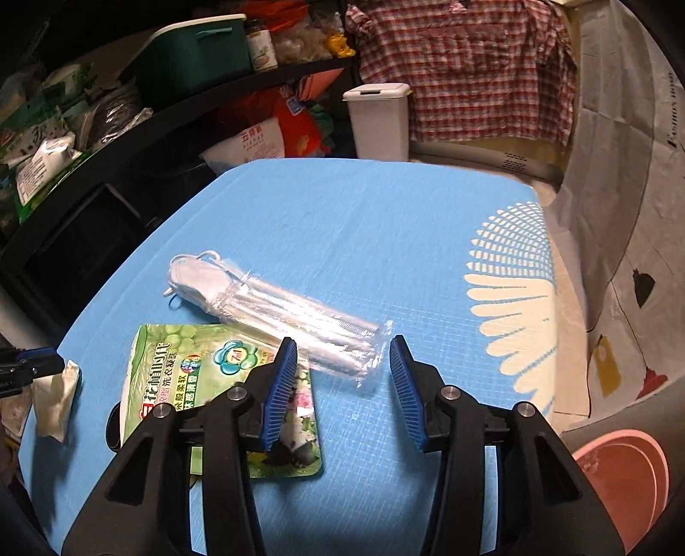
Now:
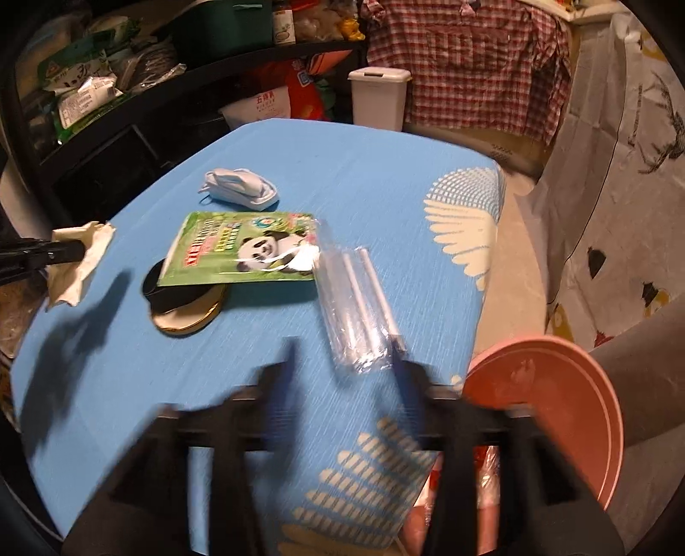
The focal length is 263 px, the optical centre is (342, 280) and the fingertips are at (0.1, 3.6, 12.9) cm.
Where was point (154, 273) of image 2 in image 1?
[114, 422]
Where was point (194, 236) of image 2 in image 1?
[145, 381]
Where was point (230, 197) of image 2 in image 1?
[196, 303]
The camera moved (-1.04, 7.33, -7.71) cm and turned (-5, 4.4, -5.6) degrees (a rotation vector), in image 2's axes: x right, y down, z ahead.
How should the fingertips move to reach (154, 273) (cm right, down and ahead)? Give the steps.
Match in image 1: (114, 422)
Lens distortion: too large to triangulate
Estimated depth ≈ 17.5 cm
Right of the camera ≈ -15.3 cm
Down from the camera ≈ -0.6 cm
Offset = (right, down, depth) − fingertips = (-15.3, -0.6, 17.5) − (0.1, 3.6, 12.9) = (-15.4, -4.2, 4.6) cm
Would the fingertips close on that exact spot? no
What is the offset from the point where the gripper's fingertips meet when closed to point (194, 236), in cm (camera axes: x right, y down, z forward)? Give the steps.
Match in image 1: (145, 381)
Lens distortion: too large to triangulate
Estimated depth ≈ 18.8 cm
Right of the camera ≈ -12.0 cm
Down from the camera ≈ -3.5 cm
Offset = (right, down, depth) − fingertips = (-12.0, -3.5, 18.8) − (0.1, 3.6, 12.9) = (-12.1, -7.1, 5.9) cm
Would the fingertips close on that exact spot? no
